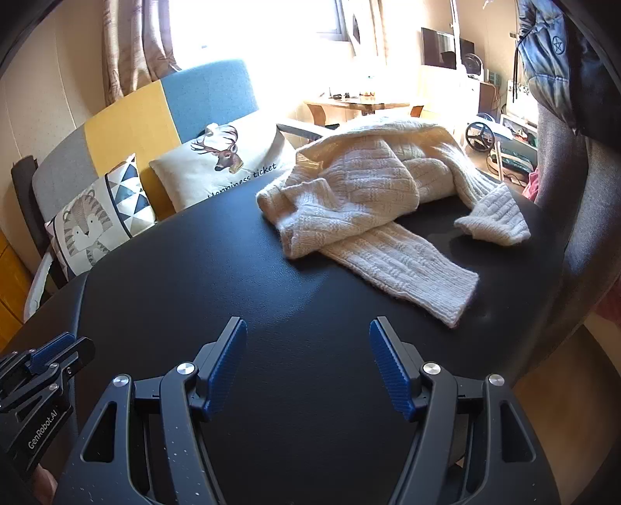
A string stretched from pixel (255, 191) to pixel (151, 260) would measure 9.4 in.
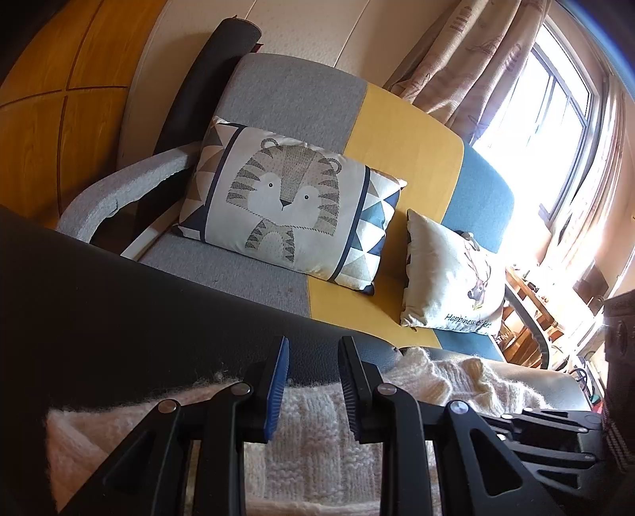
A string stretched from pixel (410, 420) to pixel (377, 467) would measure 2.6 in.
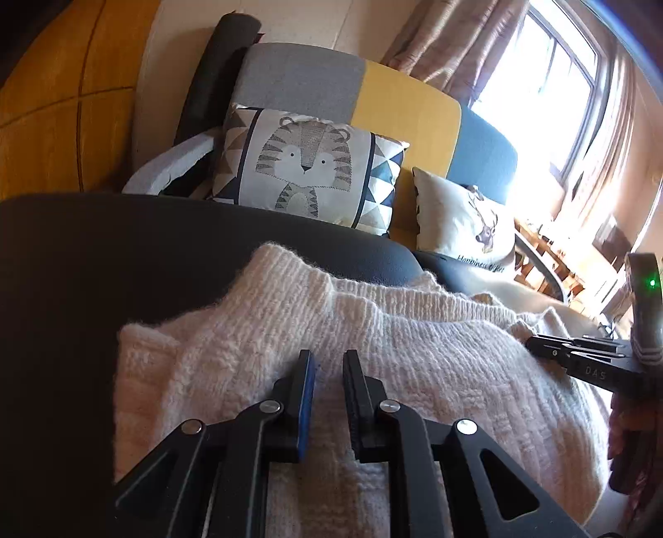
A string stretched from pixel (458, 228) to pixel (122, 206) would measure 31.4 in.
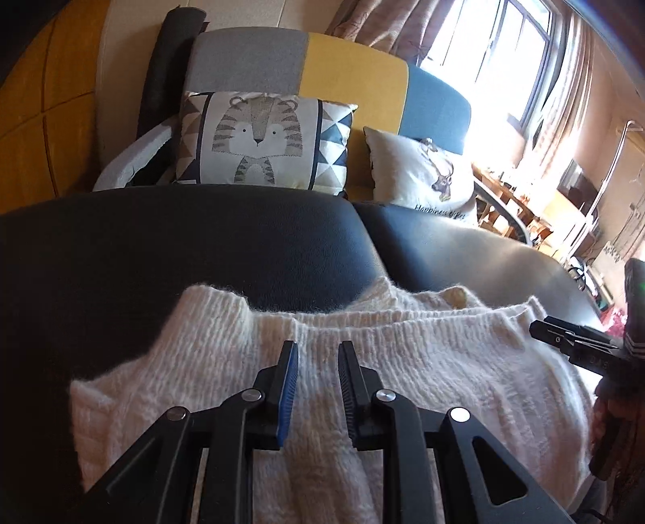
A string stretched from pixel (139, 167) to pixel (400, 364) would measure 22.9 in.
